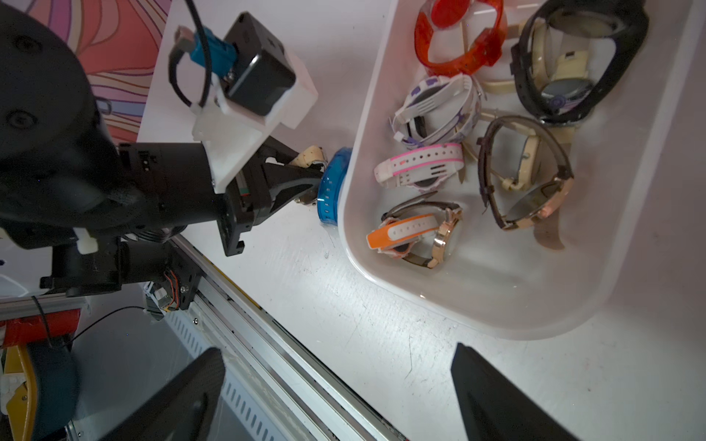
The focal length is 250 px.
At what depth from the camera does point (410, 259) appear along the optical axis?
0.217 meters

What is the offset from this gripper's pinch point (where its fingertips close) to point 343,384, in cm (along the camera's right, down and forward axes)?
(0.1, 11.2, 16.7)

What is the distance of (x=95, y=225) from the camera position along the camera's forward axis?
0.470ft

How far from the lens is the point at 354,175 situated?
8.12 inches

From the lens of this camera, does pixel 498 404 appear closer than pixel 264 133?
Yes

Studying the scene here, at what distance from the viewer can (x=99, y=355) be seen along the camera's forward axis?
52.3 centimetres

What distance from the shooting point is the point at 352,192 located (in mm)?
208

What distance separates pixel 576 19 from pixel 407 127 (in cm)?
12.0

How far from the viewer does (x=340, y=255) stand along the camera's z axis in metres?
0.274

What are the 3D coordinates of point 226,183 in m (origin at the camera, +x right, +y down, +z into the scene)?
(-0.081, -0.024, 0.174)

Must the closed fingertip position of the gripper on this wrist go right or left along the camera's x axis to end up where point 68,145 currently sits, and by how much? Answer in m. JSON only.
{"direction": "left", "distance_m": 0.110}

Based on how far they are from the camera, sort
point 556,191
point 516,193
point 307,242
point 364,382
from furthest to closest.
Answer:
point 307,242 > point 364,382 > point 516,193 > point 556,191

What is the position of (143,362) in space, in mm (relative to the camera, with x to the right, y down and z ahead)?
(-355, 237, 440)

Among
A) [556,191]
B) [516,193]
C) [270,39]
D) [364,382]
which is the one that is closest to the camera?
[270,39]

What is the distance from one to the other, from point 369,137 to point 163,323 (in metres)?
0.450

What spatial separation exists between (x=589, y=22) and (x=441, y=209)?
0.139m

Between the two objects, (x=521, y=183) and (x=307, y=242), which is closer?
(x=521, y=183)

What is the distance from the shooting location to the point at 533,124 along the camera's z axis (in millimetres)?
169

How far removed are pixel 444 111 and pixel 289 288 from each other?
0.800 ft

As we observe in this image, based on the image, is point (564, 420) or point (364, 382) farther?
point (364, 382)

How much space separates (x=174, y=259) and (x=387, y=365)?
0.366m

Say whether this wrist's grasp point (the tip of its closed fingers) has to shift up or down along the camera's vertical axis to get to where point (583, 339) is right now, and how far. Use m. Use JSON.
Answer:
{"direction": "down", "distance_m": 0.028}

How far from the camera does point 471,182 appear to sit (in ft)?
0.703

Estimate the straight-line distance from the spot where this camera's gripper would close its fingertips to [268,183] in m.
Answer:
0.140

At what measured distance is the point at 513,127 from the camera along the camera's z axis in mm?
180

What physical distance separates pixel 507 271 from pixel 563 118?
11.0 cm

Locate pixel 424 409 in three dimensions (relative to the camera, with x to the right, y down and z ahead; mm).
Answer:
(74, 158, 221)
